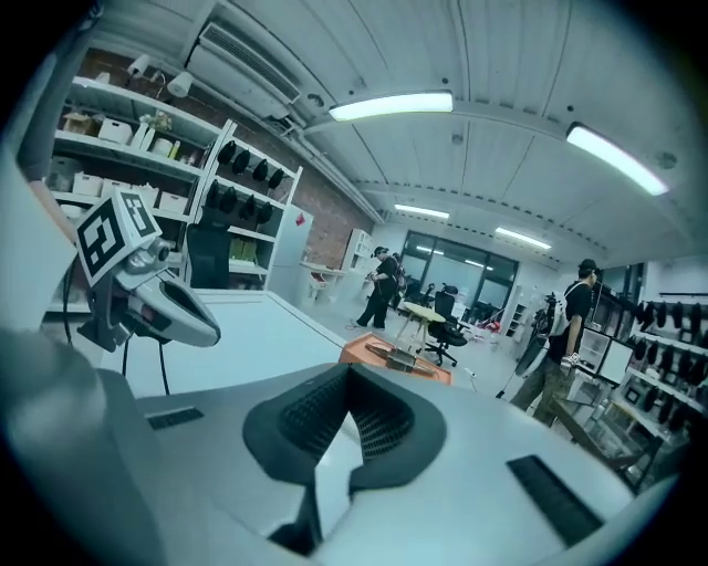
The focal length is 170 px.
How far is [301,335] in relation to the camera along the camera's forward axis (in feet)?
1.602

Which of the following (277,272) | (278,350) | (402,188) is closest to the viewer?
(278,350)

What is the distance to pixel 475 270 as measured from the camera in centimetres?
407.9

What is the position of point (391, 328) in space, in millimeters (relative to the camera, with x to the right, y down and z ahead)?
(796, 980, 3360)

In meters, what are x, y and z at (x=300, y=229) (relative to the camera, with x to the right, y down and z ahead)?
(-0.756, -0.759, 2.296)

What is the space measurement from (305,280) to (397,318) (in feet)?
8.520

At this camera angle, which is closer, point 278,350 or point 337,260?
point 278,350

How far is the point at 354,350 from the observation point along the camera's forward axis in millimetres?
361

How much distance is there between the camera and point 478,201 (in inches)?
97.35

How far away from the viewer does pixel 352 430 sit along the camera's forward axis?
217 millimetres

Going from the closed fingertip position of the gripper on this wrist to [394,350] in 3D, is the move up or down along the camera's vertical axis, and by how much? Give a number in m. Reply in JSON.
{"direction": "down", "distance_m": 0.093}

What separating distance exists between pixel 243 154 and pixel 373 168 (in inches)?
97.39

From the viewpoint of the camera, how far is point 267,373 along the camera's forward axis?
295 millimetres

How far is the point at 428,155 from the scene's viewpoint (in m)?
2.030

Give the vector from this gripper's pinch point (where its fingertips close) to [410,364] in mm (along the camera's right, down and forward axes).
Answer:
(129, 120, 214)

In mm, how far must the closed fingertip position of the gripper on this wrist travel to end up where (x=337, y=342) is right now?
438

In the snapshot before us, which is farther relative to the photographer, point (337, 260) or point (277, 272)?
point (337, 260)

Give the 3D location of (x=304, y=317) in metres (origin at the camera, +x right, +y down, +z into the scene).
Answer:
(-0.183, 0.137, 0.617)

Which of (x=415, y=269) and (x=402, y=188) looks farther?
(x=415, y=269)

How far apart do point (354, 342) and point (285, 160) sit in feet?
9.892

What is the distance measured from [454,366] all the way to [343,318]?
6.639 ft

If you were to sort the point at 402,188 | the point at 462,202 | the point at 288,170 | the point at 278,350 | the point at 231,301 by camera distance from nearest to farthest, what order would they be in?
the point at 278,350 < the point at 231,301 < the point at 288,170 < the point at 462,202 < the point at 402,188

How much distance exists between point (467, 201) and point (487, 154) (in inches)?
46.54

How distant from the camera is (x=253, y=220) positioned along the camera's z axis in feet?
7.061

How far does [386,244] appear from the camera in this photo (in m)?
5.287

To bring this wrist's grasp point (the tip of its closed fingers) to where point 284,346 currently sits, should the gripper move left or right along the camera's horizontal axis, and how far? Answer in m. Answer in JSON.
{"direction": "left", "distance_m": 0.171}

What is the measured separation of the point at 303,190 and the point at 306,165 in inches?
18.87
